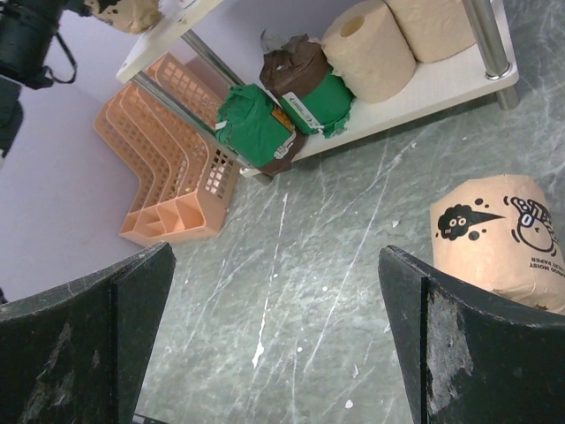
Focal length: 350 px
**Question:** Determine how far the end effector tips are from the silver shelf leg near (481, 24).
**Answer:** 0.392 m

**Question:** Measure the gap from the fingertips to the kraft-paper-wrapped roll near (367, 52).
**Answer:** 0.432 m

